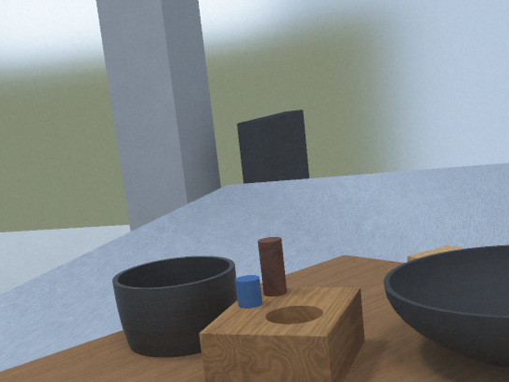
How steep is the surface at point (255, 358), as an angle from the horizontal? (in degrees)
90 degrees

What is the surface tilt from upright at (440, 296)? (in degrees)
47 degrees

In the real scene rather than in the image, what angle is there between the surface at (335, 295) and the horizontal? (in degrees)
0 degrees

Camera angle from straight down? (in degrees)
82 degrees

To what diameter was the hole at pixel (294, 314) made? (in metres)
0.039 m

